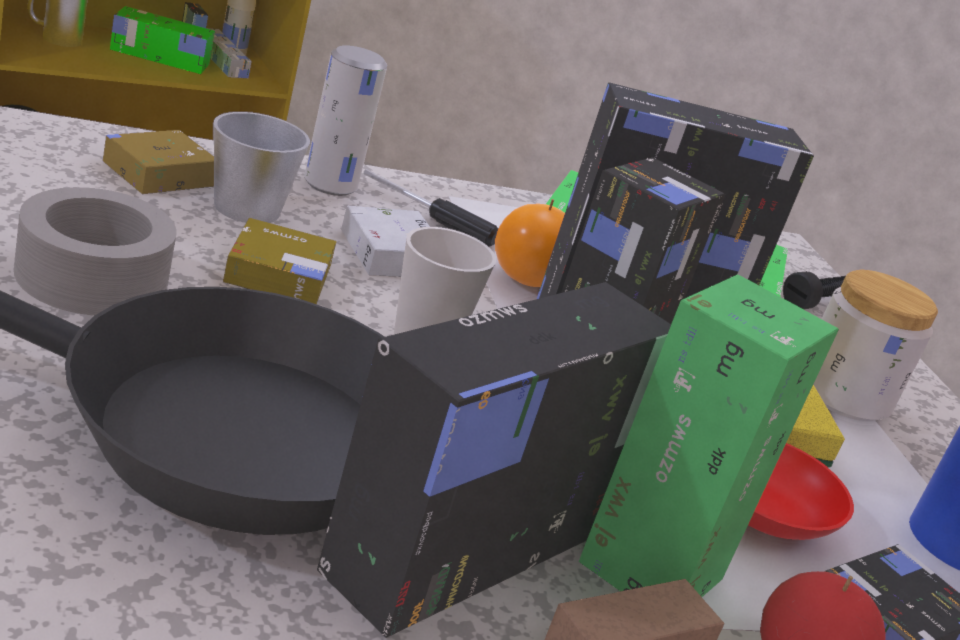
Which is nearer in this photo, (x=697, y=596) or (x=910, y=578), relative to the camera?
(x=697, y=596)

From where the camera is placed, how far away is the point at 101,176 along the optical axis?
1.083 m

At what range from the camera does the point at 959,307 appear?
330.0 cm

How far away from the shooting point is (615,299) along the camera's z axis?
75.7 cm

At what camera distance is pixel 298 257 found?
39.10 inches

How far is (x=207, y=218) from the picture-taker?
106.7 cm

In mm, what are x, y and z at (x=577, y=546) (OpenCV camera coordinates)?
(63, 147, 800)

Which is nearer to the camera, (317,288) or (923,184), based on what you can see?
(317,288)

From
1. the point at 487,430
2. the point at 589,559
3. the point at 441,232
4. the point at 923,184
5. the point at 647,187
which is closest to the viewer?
the point at 487,430

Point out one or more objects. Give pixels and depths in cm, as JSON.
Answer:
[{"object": "cup", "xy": [253, 169], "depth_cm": 104.6}]

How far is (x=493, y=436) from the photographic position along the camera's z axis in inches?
25.50

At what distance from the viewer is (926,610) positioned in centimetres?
79.1

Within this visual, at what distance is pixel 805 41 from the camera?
3.183 meters

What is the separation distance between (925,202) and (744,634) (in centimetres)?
270.6

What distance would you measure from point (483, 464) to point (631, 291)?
0.804 ft

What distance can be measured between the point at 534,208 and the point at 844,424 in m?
0.326

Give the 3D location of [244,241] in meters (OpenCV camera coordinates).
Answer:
(-0.190, -0.063, 0.992)

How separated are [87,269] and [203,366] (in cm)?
10.8
